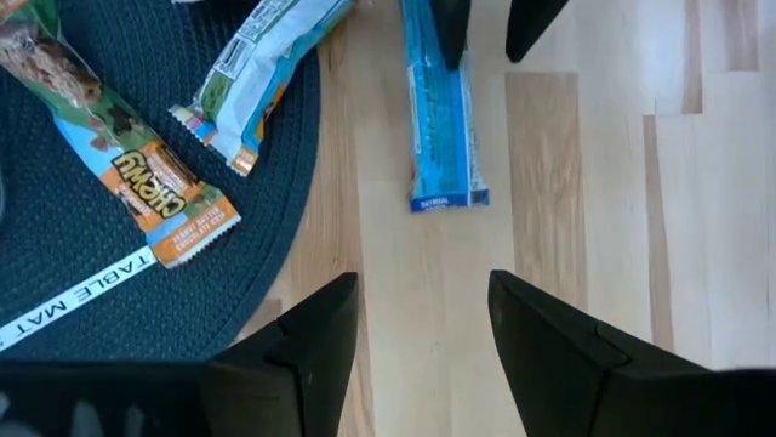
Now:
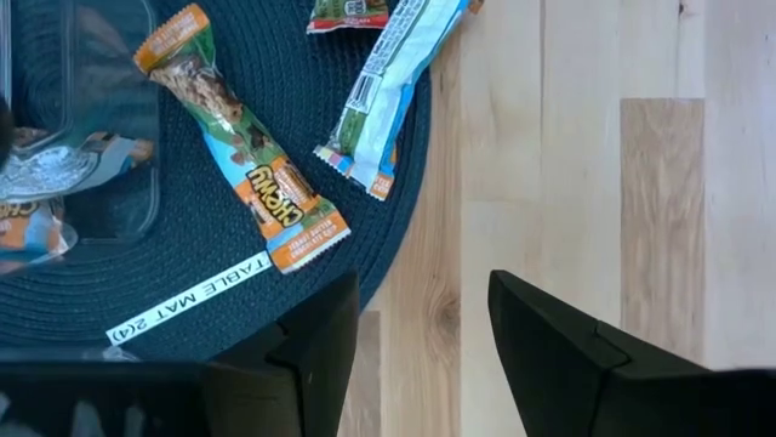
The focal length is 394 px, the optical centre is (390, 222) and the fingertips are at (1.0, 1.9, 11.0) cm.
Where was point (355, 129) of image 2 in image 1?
[220, 94]
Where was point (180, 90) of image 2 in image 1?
[13, 65]
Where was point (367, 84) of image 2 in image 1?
[239, 48]
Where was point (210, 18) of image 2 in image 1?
out of view
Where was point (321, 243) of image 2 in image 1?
[209, 232]
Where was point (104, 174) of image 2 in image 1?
out of view
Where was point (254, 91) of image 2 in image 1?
[118, 69]
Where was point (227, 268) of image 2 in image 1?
[103, 269]
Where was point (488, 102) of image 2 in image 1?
[377, 80]
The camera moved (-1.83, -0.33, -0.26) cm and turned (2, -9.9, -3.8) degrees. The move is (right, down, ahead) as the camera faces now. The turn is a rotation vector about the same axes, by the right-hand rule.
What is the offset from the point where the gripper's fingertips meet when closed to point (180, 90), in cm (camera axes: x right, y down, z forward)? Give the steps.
In image 1: (13, 65)
Lens distortion: small
Without the rotation = (13, 65) rotated by (-2, 9.9, 3.8) degrees = (138, 80)
Shift in x = 138 − 180 = -42 px
Pixels from centre = 138 − 390 = -252 px
Depth = (focal length × move right − pixels from centre × move ahead) ÷ shift = (394 × (-1.83) − (-252) × (-0.26)) ÷ (-42) = (-721.02 − 65.52) ÷ (-42) = -786.54 ÷ (-42) = 18.7 cm
Right of the camera = (x − centre x) × depth ÷ focal length = (180 − 390) × 18.7 ÷ 394 = -10.0 cm
Down from the camera = (y − centre y) × depth ÷ focal length = (90 − 222) × 18.7 ÷ 394 = -6.3 cm
Offset = (right, down, depth) − fingertips = (-10.0, -6.3, 18.7) − (1.0, 1.9, 11.0) = (-11.0, -8.2, 7.7) cm
Between the fingers? no
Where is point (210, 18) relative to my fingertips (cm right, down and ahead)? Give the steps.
In image 1: out of view, so can't triangulate
Estimated depth ≈ 21.1 cm
Right of the camera ≈ -9.8 cm
Down from the camera ≈ -11.0 cm
Offset = (right, down, depth) − fingertips = (-9.8, -11.0, 21.1) − (1.0, 1.9, 11.0) = (-10.8, -12.9, 10.1) cm
Between the fingers? no
